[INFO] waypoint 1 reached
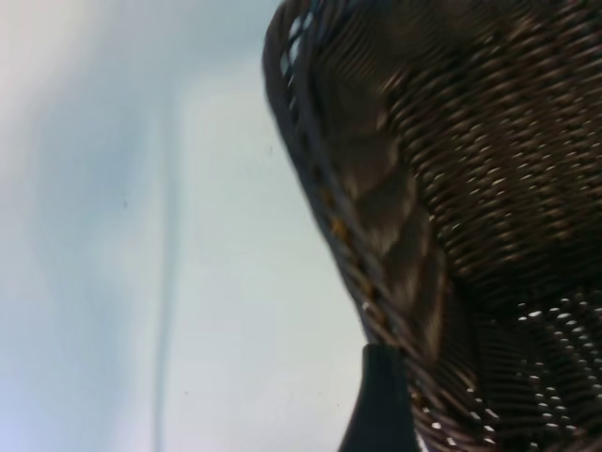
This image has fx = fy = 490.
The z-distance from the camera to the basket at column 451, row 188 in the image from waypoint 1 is 294 mm.
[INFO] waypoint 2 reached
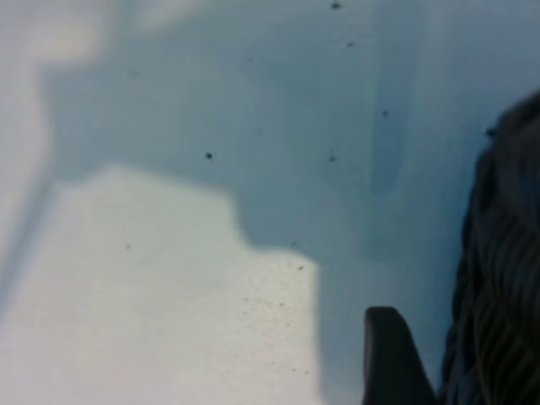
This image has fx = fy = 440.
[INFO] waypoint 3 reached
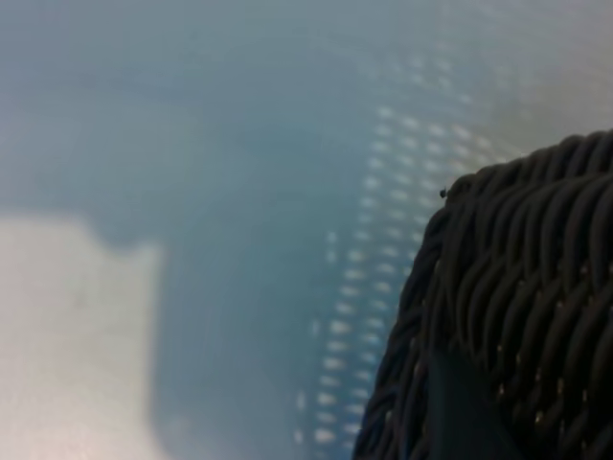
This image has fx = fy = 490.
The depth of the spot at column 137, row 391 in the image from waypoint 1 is 320 mm.
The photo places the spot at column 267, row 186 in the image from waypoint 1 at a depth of 282 mm.
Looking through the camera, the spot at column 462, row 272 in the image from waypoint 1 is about 300 mm away.
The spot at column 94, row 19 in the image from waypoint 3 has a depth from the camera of 149 mm.
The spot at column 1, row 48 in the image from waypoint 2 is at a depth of 114 mm.
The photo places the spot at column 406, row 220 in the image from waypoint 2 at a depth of 130 mm.
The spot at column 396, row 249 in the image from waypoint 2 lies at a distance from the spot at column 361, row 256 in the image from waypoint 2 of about 11 mm.
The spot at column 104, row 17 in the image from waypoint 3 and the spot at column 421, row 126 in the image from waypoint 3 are 116 mm apart.
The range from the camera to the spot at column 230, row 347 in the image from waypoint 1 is 304 mm.
